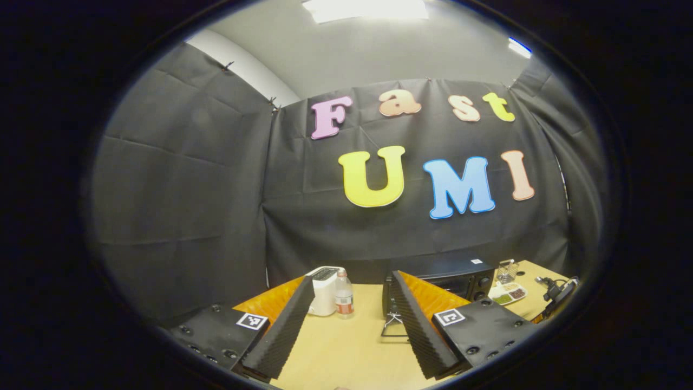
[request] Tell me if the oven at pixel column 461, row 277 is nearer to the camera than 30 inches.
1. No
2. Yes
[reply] 2. Yes
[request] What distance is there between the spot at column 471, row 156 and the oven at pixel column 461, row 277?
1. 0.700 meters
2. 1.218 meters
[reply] 1. 0.700 meters
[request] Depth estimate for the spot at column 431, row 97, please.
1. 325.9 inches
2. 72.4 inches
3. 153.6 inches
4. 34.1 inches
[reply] 4. 34.1 inches
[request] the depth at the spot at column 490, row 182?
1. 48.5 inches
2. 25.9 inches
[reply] 2. 25.9 inches
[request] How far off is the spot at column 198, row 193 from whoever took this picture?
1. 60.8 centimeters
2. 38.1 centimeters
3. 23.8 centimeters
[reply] 1. 60.8 centimeters
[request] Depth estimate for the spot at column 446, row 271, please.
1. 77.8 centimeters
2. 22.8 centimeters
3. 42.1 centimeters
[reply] 3. 42.1 centimeters
